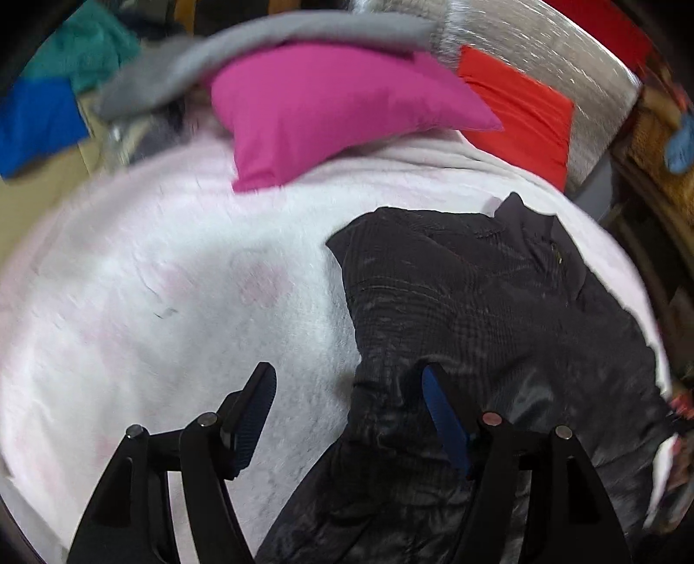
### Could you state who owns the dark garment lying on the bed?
The photo cannot show that.

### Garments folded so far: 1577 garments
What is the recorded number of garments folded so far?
The record gives 1577 garments folded so far.

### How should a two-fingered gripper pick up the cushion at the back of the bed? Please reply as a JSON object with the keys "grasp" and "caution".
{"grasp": "pinch a corner or a fold of the fabric", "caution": "lift slowly so that nothing resting on it slides off"}

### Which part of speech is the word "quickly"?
An adverb.

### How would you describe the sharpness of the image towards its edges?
The edges of the image, particularly the corners, appear rather blurred.

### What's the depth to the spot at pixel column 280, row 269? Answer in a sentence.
As far as I can tell, the spot at pixel column 280, row 269 is 20.5 centimetres from the camera.

